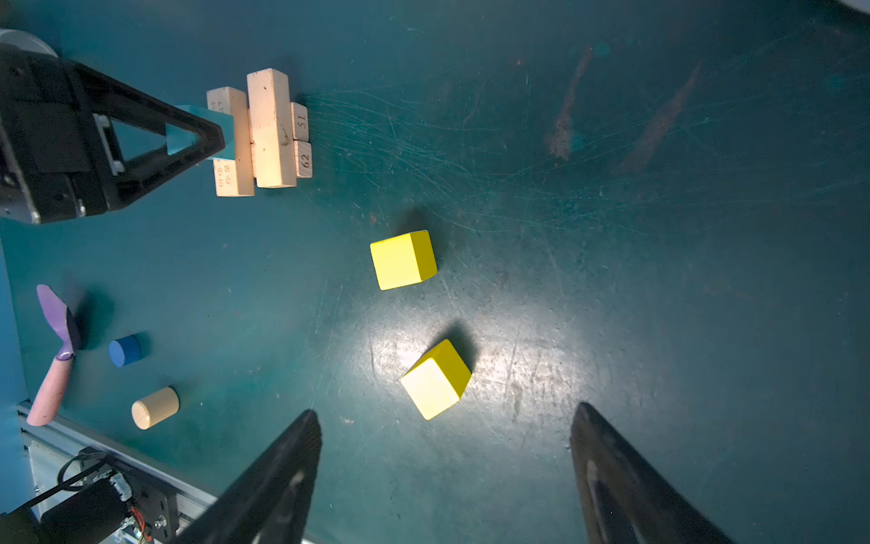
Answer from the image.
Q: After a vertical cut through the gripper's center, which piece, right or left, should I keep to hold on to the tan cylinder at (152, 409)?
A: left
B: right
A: A
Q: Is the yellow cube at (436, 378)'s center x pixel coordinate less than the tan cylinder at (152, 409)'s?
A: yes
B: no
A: B
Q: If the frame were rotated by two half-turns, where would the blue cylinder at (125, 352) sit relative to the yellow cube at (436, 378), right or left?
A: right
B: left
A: B
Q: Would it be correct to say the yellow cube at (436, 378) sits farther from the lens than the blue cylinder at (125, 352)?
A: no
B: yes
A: A
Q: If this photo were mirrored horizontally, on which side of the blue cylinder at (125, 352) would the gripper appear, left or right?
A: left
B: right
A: A
